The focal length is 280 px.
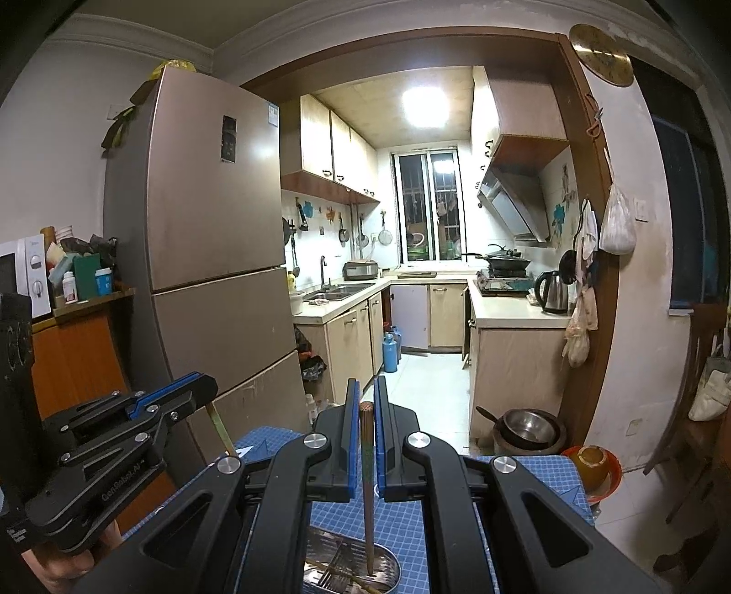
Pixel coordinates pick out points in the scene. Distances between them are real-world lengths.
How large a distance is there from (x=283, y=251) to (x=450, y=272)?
7.365ft

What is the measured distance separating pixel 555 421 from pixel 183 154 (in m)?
1.833

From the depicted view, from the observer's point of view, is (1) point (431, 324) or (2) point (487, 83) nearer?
(2) point (487, 83)

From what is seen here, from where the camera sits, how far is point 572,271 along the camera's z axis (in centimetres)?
92.6

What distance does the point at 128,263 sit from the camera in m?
0.639

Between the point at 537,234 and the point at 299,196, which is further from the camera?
the point at 299,196

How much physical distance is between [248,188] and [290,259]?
4.331 ft

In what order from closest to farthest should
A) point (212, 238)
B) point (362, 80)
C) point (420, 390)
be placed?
1. point (212, 238)
2. point (362, 80)
3. point (420, 390)

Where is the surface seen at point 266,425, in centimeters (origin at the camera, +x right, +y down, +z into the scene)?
(-36.0, 41.9, 93.5)

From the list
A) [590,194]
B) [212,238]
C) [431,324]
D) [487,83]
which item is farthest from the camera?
[431,324]

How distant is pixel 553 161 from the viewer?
3.985 feet

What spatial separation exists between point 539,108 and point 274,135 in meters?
1.227

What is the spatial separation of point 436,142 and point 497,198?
129.3 centimetres

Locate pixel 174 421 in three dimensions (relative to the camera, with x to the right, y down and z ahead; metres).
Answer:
(-0.104, 0.060, 0.119)

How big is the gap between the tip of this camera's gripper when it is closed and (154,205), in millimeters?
743

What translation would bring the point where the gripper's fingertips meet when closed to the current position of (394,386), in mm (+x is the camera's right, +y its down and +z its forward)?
(247, 599, 2177)

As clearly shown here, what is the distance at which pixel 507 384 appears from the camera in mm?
1266

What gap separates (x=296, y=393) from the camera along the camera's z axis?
3.704 ft

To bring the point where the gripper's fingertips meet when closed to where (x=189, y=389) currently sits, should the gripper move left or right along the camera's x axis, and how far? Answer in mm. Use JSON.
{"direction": "left", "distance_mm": 105}

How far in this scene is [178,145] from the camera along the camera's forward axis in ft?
1.826

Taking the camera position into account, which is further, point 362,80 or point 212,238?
point 362,80

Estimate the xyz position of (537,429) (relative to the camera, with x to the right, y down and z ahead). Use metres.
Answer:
(0.849, 0.584, 1.110)

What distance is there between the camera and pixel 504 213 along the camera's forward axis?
6.659 ft

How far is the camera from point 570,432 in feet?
3.325

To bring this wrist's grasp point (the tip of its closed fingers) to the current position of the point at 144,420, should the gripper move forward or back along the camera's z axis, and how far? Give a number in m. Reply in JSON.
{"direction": "back", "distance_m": 0.029}

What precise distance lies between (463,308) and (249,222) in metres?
2.217

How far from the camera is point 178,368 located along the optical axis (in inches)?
24.99
